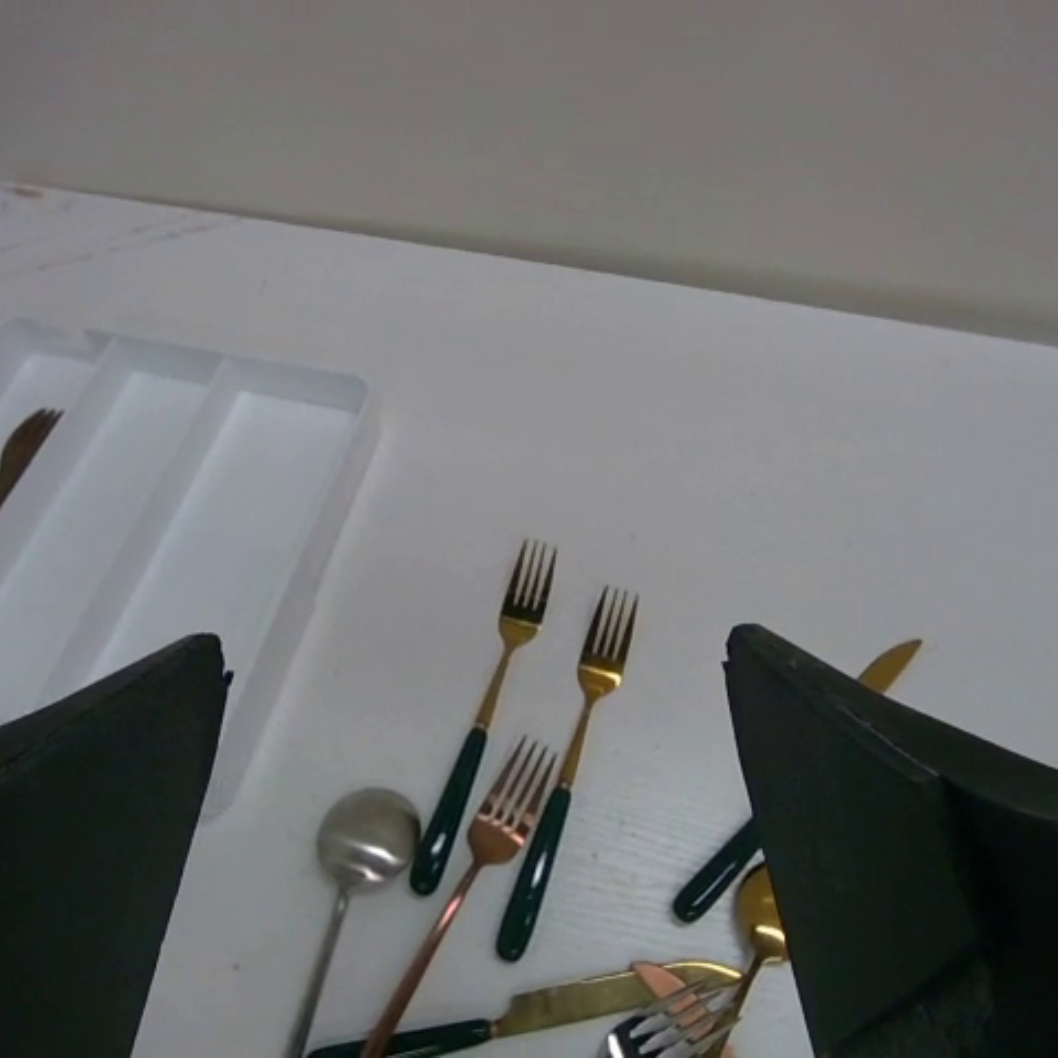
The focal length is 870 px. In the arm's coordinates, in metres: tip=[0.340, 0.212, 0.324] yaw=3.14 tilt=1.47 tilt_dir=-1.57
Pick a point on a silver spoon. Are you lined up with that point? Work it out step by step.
Silver spoon: at (371, 832)
Going straight down, the gripper lands at: (529, 940)
Gap right in the picture ≈ -0.074 m
Gap up in the picture ≈ 0.048 m
Picture right, in the arm's axes = (cos(yaw), sin(yaw)) = (cos(3.14), sin(3.14)) = (-1.000, 0.002)
Picture up, in the arm's axes = (-sin(yaw), cos(yaw)) = (-0.002, -1.000)
Move = gap right × picture right + gap up × picture up = -0.074 × (-1.000, 0.002) + 0.048 × (-0.002, -1.000) = (0.074, -0.048) m
Target = tip + move = (0.340, 0.212) + (0.074, -0.048) = (0.414, 0.164) m
Distance to move = √(0.074² + (-0.048)²) = 0.088 m
Lined up (within 0.02 m)? 0.088 ≥ 0.02, so no
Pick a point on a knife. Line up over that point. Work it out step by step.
Knife: at (616, 992)
Going straight down, the gripper lands at: (529, 940)
Gap right in the picture ≈ 0.037 m
Gap up in the picture ≈ -0.022 m
Picture right, in the arm's axes = (cos(yaw), sin(yaw)) = (cos(3.14), sin(3.14)) = (-1.000, 0.002)
Picture up, in the arm's axes = (-sin(yaw), cos(yaw)) = (-0.002, -1.000)
Move = gap right × picture right + gap up × picture up = 0.037 × (-1.000, 0.002) + (-0.022) × (-0.002, -1.000) = (-0.037, 0.022) m
Target = tip + move = (0.340, 0.212) + (-0.037, 0.022) = (0.303, 0.234) m
Distance to move = √((-0.037)² + 0.022²) = 0.043 m
Lined up already (within 0.02 m)? 0.043 ≥ 0.02, so no
